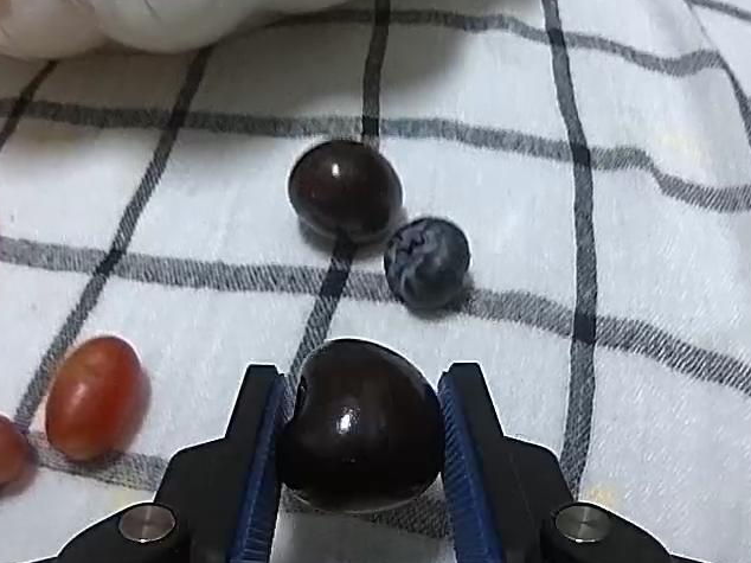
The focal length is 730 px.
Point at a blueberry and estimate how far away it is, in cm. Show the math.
Location: (425, 262)
Opposite edges: (426, 216), (426, 315)
Apparent size = 315 - 216 = 99 px
True size ≈ 2.3 cm
Depth = focal length * true size / apparent size = 730 * 2.3 / 99 = 17.0 cm
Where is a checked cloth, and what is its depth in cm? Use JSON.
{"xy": [646, 202], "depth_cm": 18.4}
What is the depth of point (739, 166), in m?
0.181
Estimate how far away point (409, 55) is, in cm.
23.2
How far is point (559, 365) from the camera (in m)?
0.158
